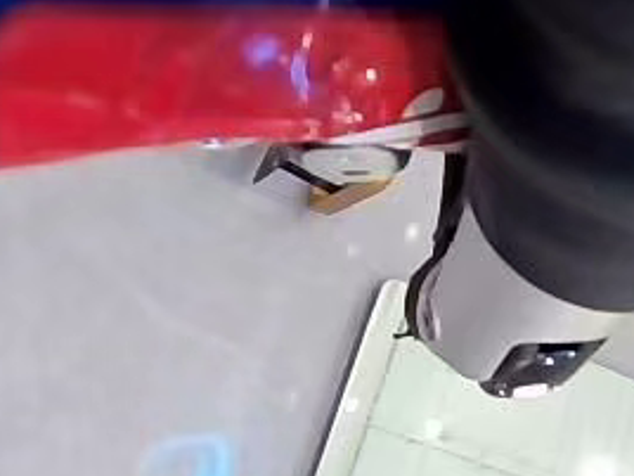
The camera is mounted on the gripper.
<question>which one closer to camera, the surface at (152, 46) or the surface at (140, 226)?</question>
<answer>The surface at (152, 46)</answer>
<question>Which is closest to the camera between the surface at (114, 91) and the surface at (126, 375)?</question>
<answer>The surface at (114, 91)</answer>
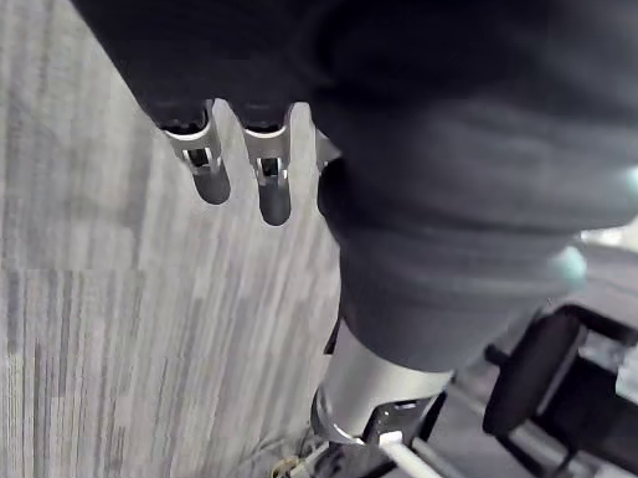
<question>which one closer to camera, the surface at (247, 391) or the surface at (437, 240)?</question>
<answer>The surface at (437, 240)</answer>
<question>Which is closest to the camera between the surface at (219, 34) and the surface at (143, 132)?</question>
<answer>The surface at (219, 34)</answer>
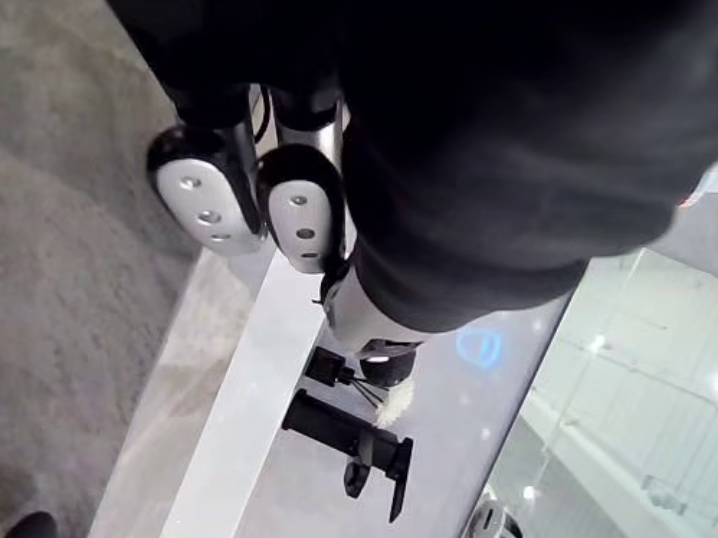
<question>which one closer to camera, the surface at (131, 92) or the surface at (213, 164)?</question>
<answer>The surface at (213, 164)</answer>
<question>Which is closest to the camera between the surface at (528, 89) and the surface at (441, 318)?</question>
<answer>The surface at (528, 89)</answer>
